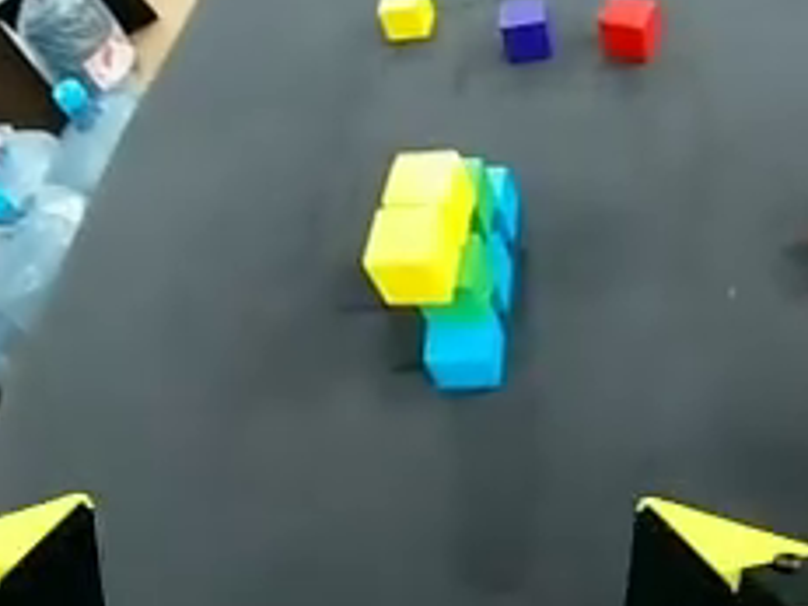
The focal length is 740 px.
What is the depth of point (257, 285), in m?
0.446
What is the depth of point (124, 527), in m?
0.371
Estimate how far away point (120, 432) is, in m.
0.413
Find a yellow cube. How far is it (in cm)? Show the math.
Pixel: (414, 243)
Endpoints: (414, 208), (414, 306)
Apparent size = 306 - 208 = 98 px
Physical size ~ 4.1 cm
Depth = focal length * physical size / apparent size = 740 * 4.1 / 98 = 31.0 cm
